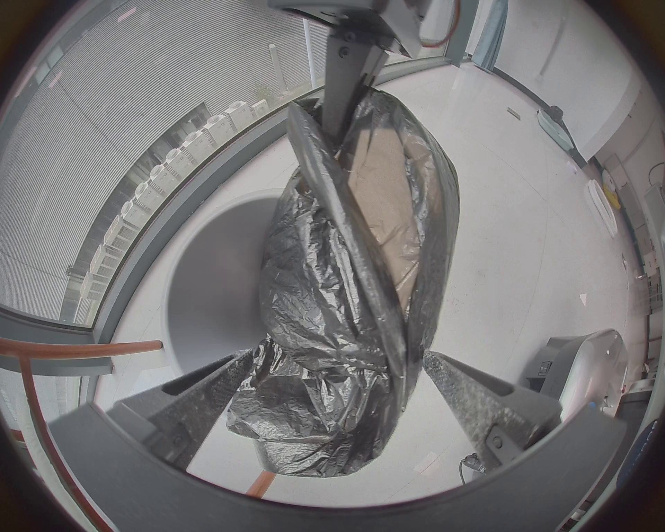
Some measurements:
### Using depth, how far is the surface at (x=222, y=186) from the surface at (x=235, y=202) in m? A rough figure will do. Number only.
0.44

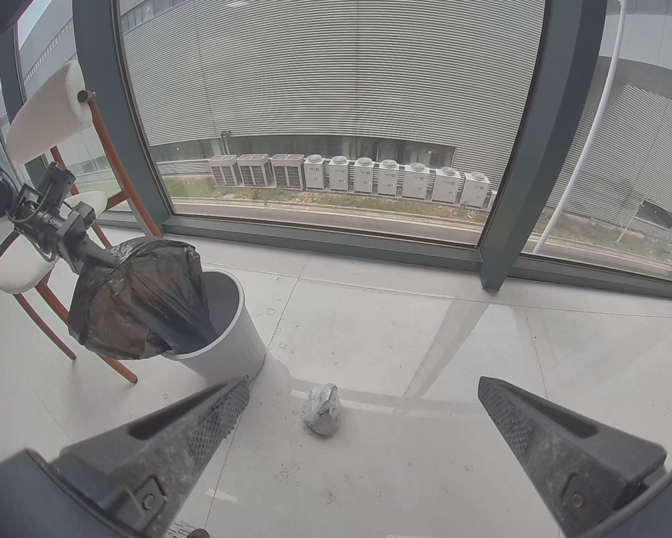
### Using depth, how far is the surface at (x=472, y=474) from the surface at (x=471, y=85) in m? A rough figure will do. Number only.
0.96

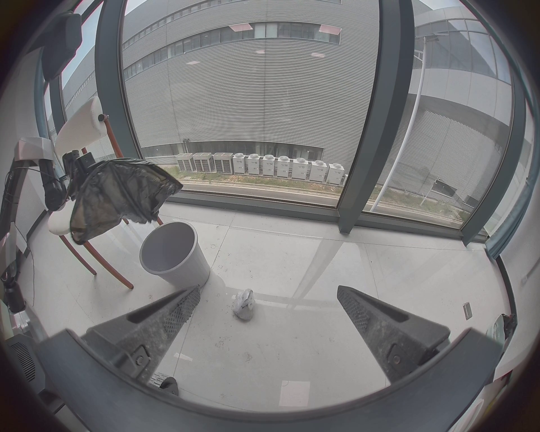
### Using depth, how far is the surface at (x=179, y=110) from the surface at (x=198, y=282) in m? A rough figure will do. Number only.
0.88

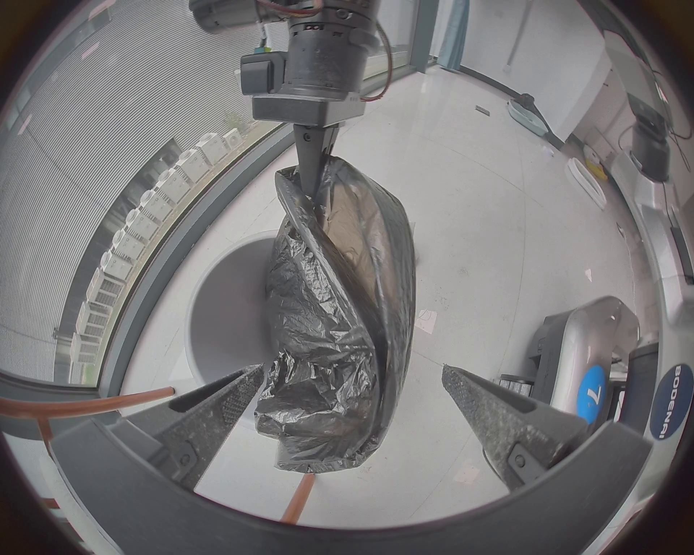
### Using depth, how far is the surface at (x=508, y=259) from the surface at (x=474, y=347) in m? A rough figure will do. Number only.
0.30

